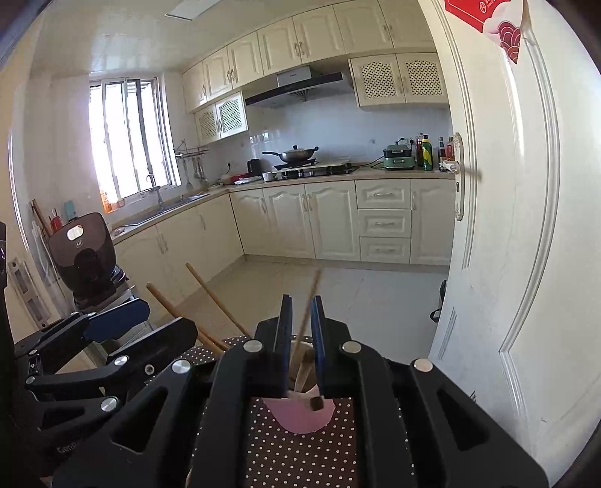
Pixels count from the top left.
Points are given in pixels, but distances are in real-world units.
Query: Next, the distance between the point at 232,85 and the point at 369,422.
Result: 8.1 ft
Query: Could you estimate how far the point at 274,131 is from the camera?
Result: 7.2 ft
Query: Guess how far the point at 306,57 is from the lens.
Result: 4.7 ft
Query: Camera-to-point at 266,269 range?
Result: 7.0 ft
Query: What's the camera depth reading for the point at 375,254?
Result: 5.9 ft
